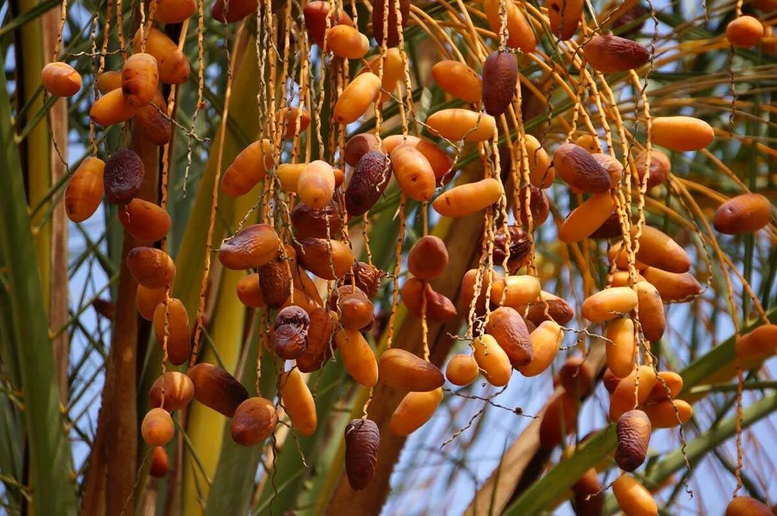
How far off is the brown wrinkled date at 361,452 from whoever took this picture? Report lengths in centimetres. 86.1
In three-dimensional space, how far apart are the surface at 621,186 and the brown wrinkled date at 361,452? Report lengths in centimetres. 20.8
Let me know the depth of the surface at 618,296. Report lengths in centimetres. 86.6
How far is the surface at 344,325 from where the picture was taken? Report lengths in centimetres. 85.1
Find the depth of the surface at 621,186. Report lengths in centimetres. 91.5
